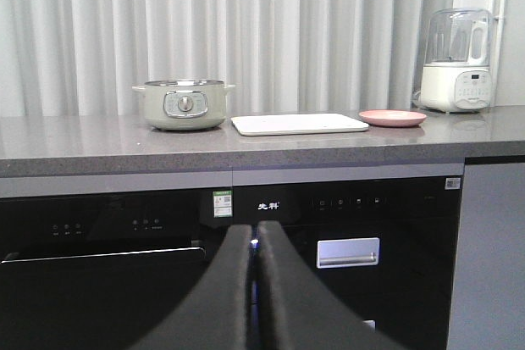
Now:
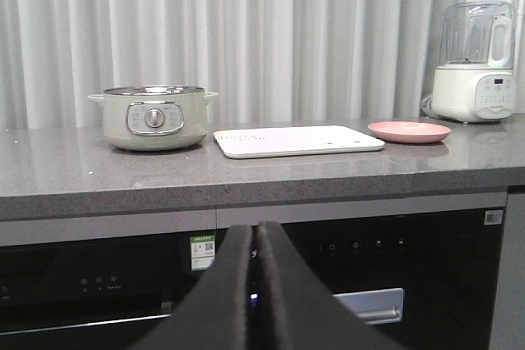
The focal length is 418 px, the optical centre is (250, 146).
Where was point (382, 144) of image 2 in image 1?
[366, 126]
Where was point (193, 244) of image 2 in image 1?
[215, 197]
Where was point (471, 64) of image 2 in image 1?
[453, 62]
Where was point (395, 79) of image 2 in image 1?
[388, 75]
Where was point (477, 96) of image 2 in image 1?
[456, 89]
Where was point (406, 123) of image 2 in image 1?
[392, 111]
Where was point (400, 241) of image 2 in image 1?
[376, 200]
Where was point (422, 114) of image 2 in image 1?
[413, 106]
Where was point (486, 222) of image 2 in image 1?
[447, 187]
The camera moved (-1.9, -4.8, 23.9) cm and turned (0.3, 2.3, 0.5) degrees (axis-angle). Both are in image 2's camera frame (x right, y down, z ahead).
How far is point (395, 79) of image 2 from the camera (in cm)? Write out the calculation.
In image 1: (388, 75)
Lens distortion: small
With the camera's turn undone = (388, 75) rotated by (-0.3, -2.3, -0.5) degrees = (369, 77)
Shift in x = 369 - 395 = -26 px
Pixels from centre = 369 - 250 = 119 px
Depth = (focal length × move right - pixels from centre × move ahead) / shift = (418 × (-1.9) - 119 × 23.9) / (-26) = (-794.2 - 2844.1) / (-26) = -3638.3 / (-26) = 139.9 cm
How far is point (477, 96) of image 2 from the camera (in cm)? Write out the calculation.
In image 1: (456, 89)
Lens distortion: small
With the camera's turn undone = (456, 89) rotated by (-0.3, -2.3, -0.5) degrees = (435, 91)
Shift in x = 435 - 477 = -42 px
Pixels from centre = 435 - 250 = 185 px
Depth = (focal length × move right - pixels from centre × move ahead) / shift = (418 × (-1.9) - 185 × 23.9) / (-42) = (-794.2 - 4421.5) / (-42) = -5215.7 / (-42) = 124.2 cm
